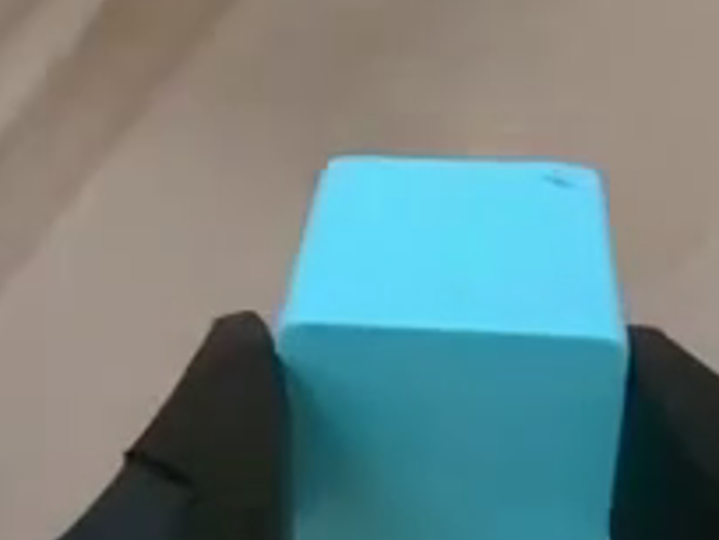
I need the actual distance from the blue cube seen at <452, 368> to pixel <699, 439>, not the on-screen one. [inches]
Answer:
Pixel <699, 439> lies at a distance from the blue cube seen at <452, 368> of about 0.8 inches.
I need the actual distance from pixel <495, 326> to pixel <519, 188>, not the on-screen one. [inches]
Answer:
Pixel <519, 188> lies at a distance from pixel <495, 326> of about 0.9 inches.
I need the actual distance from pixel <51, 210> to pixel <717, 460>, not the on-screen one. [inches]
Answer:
Pixel <717, 460> lies at a distance from pixel <51, 210> of about 3.9 inches.
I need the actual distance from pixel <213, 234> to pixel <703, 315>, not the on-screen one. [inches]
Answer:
Pixel <703, 315> lies at a distance from pixel <213, 234> of about 3.0 inches.
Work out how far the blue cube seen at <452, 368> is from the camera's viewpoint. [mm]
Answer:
The z-distance from the camera to the blue cube seen at <452, 368> is 96 millimeters.
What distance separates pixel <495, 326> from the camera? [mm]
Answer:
Pixel <495, 326> appears at a camera distance of 95 millimeters.
